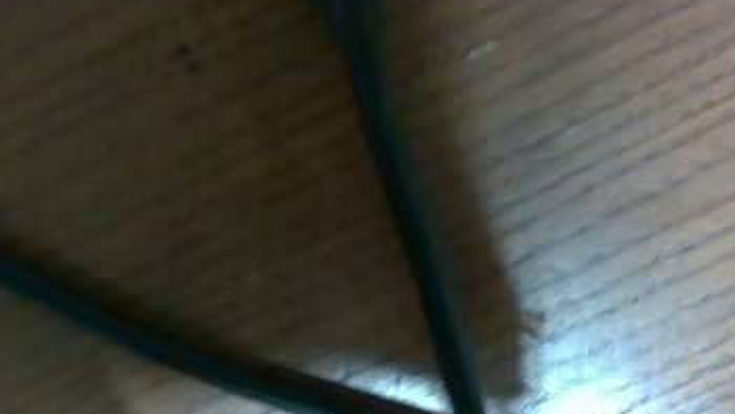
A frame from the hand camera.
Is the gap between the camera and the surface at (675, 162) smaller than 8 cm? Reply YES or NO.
NO
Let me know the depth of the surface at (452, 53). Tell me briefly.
9.3 cm.
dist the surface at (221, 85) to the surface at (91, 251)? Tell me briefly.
Looks like 2.9 cm.
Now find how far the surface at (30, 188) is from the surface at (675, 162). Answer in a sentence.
It comes to 9.0 cm.
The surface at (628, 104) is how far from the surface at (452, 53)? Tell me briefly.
Around 2.6 cm.
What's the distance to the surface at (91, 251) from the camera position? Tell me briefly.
Roughly 9.4 cm.
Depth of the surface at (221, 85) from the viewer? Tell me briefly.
About 9.0 cm from the camera.
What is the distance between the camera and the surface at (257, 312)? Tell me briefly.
Roughly 9.9 cm from the viewpoint.
